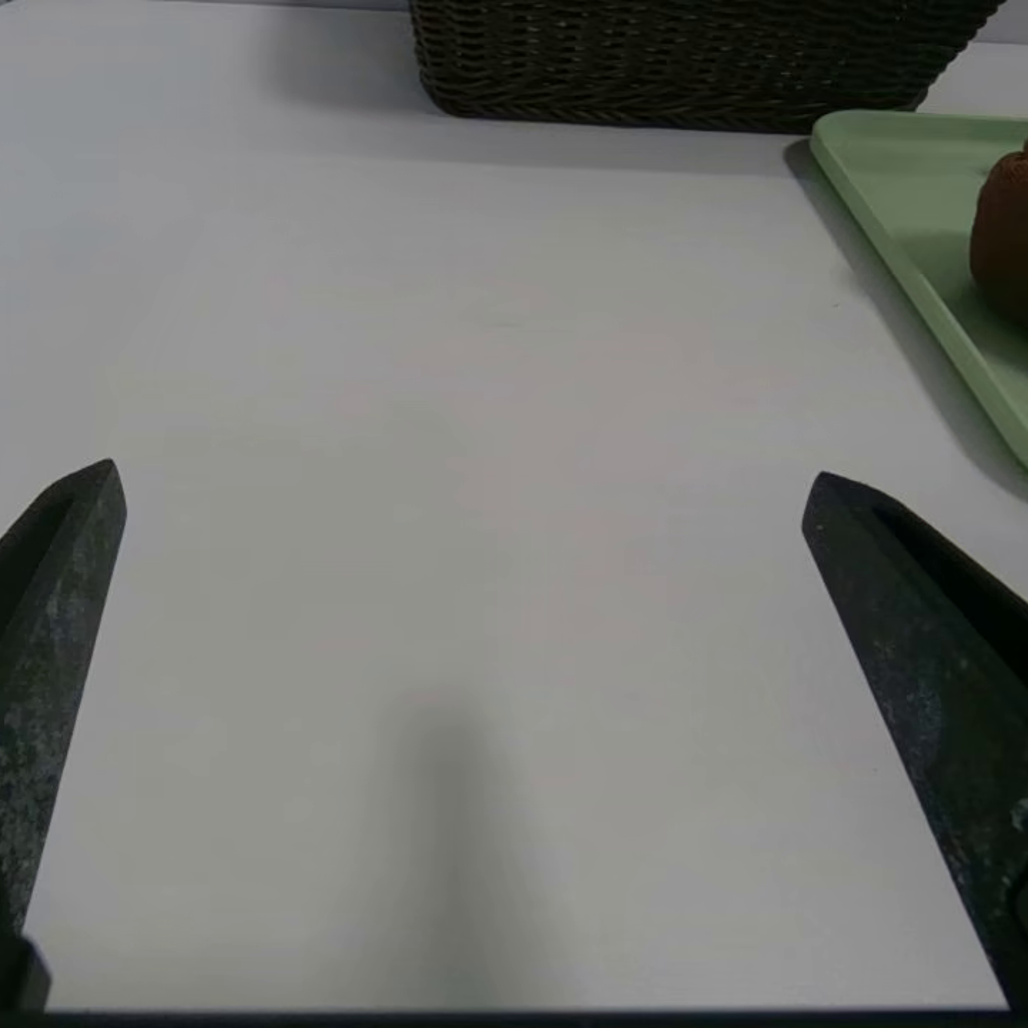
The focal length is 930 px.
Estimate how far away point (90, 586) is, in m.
0.112
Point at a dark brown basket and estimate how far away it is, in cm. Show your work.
Position in the image: (757, 66)
Endpoints: (421, 66), (944, 66)
Span in pixels = 944 − 421 = 523 px
True span ≈ 22.9 cm
Distance = focal length × true span ÷ span in pixels = 930 × 22.9 ÷ 523 = 40.7 cm
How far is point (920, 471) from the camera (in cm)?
26.0
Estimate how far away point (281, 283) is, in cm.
32.1
